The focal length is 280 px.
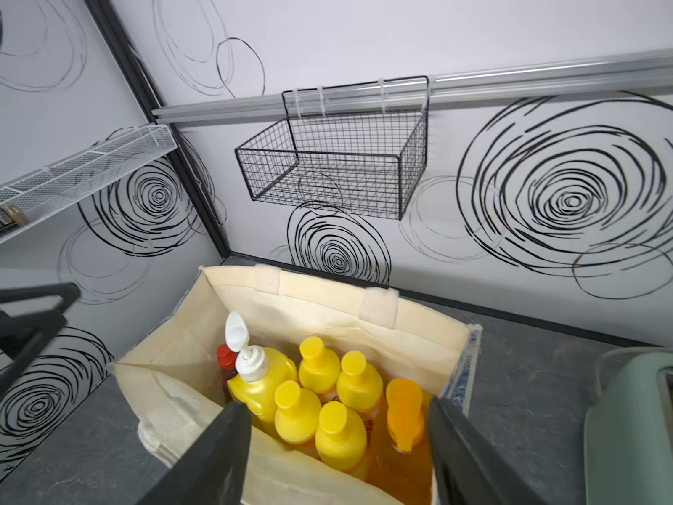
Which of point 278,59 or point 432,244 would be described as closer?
point 278,59

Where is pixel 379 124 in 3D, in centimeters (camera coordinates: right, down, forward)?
(7.5, -20.7, 49.0)

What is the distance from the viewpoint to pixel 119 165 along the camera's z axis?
0.616 metres

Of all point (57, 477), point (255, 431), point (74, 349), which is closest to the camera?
point (255, 431)

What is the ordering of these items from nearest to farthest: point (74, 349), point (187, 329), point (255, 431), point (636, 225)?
point (255, 431) < point (187, 329) < point (636, 225) < point (74, 349)

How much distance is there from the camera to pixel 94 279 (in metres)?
0.671

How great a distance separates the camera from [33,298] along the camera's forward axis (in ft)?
0.863

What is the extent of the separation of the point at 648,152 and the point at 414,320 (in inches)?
15.42

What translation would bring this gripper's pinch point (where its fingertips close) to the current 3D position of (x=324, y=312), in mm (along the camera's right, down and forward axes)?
(-16, 16, 240)

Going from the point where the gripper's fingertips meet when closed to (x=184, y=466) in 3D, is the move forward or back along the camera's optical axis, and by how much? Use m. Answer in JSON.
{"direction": "back", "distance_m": 0.029}

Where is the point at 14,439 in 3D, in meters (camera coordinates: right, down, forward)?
(-0.666, 0.359, 0.588)

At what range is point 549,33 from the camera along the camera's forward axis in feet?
1.111

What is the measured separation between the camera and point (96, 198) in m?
0.653

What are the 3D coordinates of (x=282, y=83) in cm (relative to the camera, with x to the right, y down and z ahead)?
(-10.5, -30.3, 54.3)

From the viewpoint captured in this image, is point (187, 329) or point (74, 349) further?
point (74, 349)

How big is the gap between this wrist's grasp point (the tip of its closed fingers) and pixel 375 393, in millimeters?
244

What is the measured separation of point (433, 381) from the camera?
301 mm

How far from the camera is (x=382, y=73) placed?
44.9 cm

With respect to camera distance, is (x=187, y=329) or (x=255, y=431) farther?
(x=187, y=329)

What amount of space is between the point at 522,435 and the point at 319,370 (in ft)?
1.139

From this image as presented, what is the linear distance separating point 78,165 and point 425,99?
687 millimetres

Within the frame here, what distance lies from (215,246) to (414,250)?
662 mm

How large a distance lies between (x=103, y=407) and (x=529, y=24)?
37.69 inches

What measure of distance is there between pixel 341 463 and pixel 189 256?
2.539 feet

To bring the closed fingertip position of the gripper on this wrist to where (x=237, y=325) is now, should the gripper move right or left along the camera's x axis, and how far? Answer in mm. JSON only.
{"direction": "left", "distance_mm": 110}

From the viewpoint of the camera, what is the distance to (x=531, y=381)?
0.483 metres

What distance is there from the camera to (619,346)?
1.667ft
